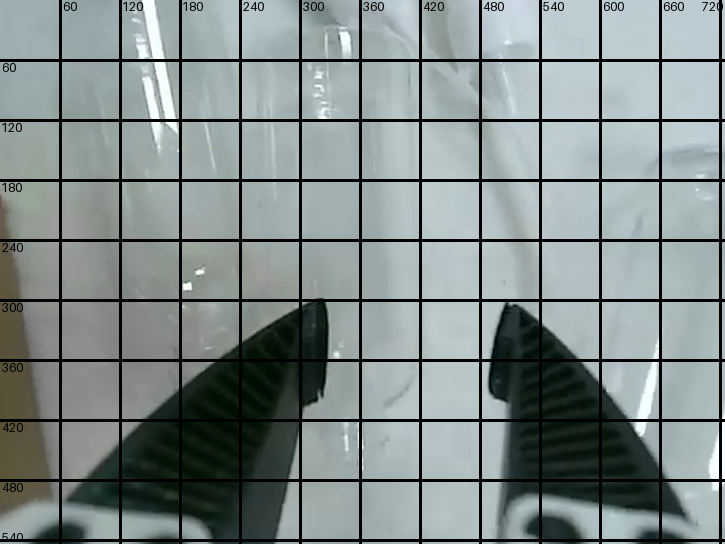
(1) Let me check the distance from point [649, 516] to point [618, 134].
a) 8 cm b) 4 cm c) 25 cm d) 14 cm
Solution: d)
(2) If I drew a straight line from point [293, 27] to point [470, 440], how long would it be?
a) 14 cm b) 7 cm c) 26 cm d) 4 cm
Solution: a)
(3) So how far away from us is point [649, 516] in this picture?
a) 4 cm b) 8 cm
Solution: b)
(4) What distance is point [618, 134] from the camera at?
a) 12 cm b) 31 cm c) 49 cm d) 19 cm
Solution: d)
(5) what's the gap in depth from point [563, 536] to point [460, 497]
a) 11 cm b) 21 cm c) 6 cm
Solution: a)
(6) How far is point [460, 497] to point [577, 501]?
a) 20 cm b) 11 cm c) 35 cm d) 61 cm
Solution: b)
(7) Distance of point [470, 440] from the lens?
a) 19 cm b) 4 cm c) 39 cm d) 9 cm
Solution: a)
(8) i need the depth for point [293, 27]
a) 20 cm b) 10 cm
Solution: a)
